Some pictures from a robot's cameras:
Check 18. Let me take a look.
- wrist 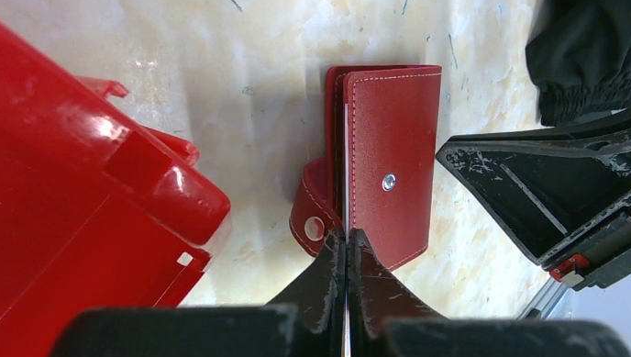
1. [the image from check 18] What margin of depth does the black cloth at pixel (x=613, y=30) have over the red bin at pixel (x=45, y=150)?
24.4 centimetres
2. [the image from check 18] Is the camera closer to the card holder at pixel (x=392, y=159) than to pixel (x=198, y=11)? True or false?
False
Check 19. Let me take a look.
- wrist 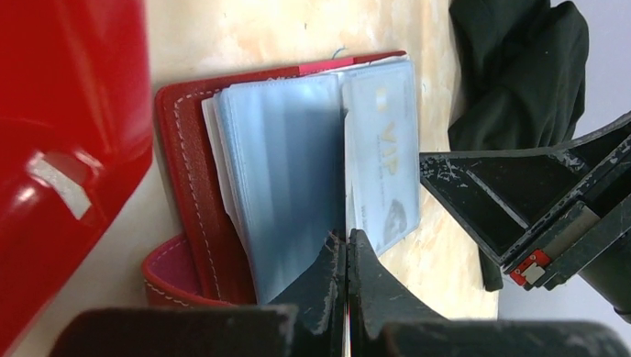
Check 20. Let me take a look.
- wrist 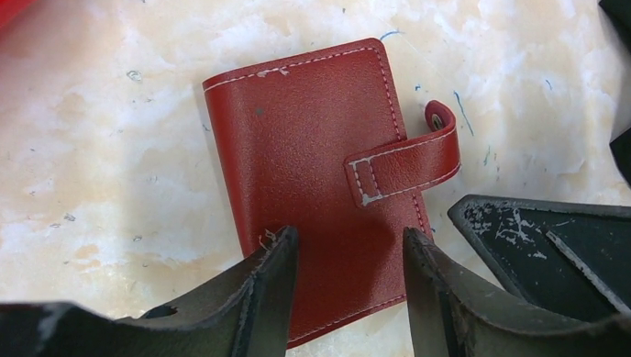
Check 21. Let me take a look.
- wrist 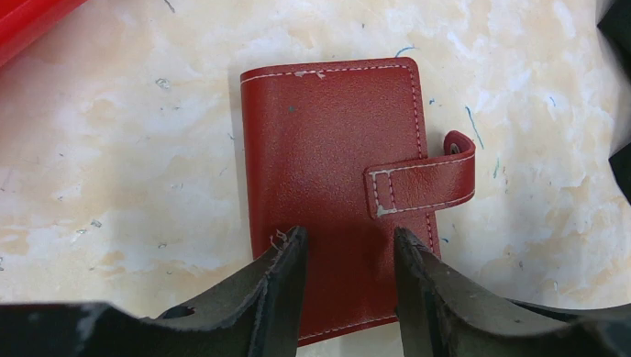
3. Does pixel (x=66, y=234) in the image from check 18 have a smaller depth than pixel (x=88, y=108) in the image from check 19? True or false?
False
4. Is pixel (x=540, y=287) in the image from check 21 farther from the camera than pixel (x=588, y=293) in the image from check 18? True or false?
False
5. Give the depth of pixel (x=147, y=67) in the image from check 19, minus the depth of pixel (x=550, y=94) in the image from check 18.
-24.2 centimetres
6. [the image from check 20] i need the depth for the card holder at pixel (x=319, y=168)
15.0 centimetres
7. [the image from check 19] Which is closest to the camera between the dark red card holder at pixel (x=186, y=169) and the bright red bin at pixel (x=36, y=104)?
The bright red bin
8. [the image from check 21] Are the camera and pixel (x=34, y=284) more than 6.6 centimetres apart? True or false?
True
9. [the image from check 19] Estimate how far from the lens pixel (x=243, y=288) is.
13.5 centimetres
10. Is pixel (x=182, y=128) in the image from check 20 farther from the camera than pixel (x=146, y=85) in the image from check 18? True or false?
True
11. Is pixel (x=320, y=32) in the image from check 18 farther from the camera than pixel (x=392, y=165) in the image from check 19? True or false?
False
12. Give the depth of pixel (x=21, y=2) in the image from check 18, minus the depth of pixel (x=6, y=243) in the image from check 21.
-2.4 centimetres
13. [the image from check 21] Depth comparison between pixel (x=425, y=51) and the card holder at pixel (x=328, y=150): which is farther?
Pixel (x=425, y=51)
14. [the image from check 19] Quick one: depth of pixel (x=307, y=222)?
15.6 centimetres
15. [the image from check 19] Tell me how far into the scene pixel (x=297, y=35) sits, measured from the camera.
15.6 centimetres
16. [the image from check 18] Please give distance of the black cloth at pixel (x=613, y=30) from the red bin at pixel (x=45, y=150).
37.9 centimetres
